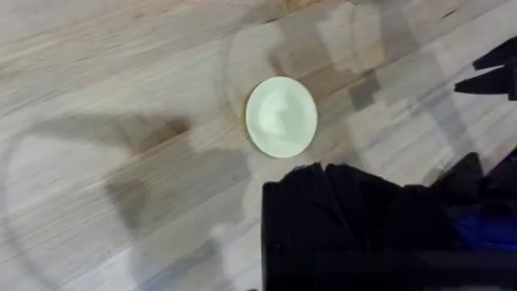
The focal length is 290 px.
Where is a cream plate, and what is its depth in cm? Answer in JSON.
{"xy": [280, 108], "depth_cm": 42.0}
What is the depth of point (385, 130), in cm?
51.1
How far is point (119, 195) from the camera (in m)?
0.34
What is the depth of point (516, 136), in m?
0.68
